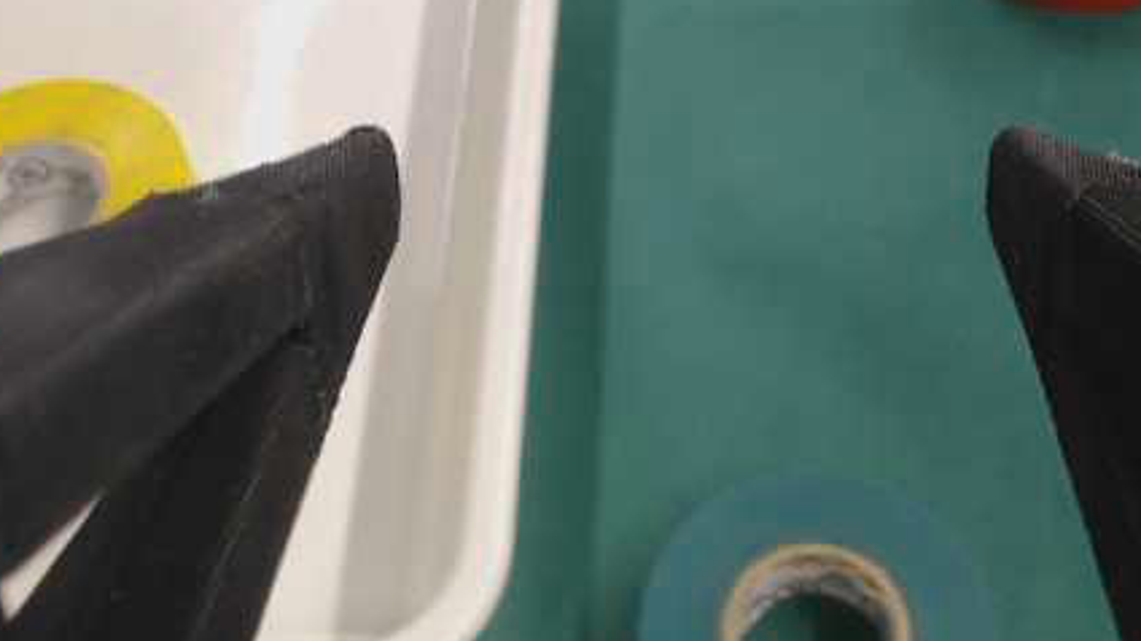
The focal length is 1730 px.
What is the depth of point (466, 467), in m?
0.352
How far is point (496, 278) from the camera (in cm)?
37.4
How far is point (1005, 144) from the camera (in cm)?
15.9
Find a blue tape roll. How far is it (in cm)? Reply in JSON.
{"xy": [773, 523], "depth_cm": 36.8}
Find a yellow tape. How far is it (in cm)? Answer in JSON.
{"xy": [79, 152], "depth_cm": 42.4}
